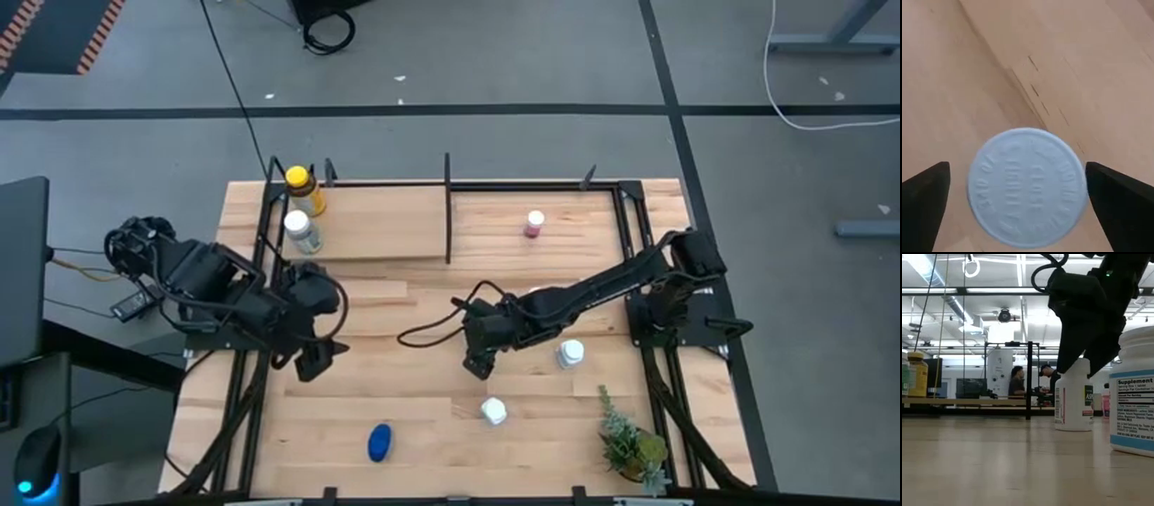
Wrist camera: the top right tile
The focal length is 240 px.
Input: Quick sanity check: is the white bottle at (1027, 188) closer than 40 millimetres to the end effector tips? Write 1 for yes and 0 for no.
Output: 1
